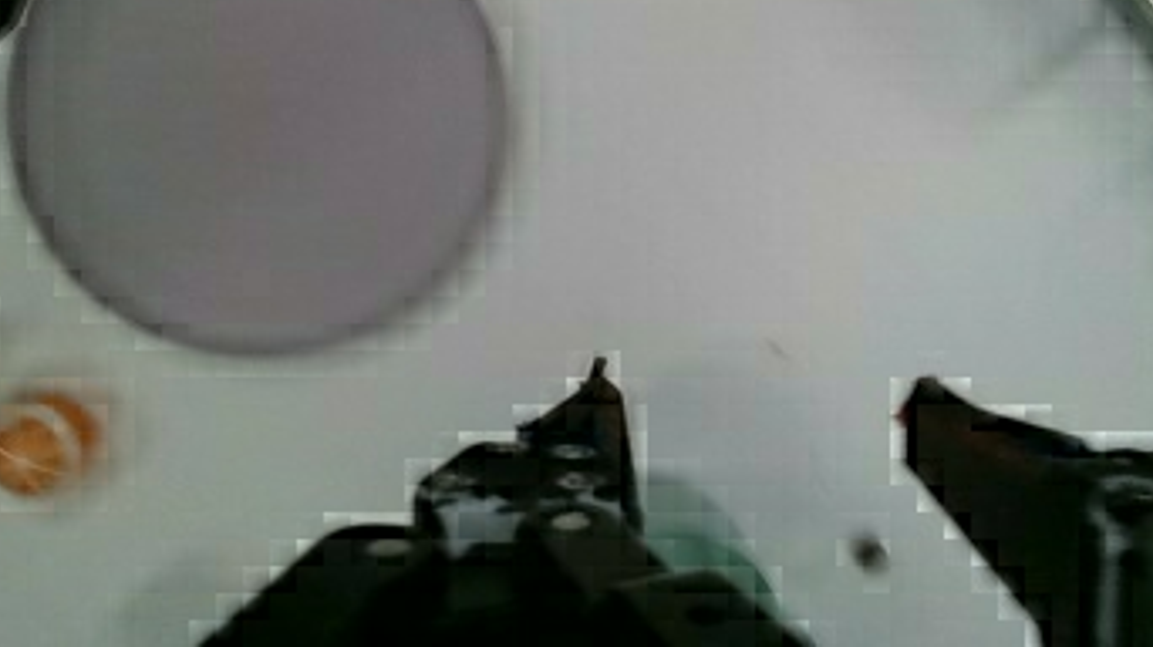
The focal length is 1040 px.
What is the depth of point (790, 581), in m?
0.531
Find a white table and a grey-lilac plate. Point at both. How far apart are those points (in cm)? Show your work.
White table: pixel (780, 143), depth ≈ 54.0 cm
Grey-lilac plate: pixel (257, 102), depth ≈ 52.3 cm
Gap across the image ≈ 26.7 cm
Depth gap = 54.0 − 52.3 = 1.7 cm
Distance = √(gap across the image² + depth gap²) = √(26.7² + 1.7²) = 26.8 cm
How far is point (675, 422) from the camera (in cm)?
53.6
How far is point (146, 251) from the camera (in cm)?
52.6
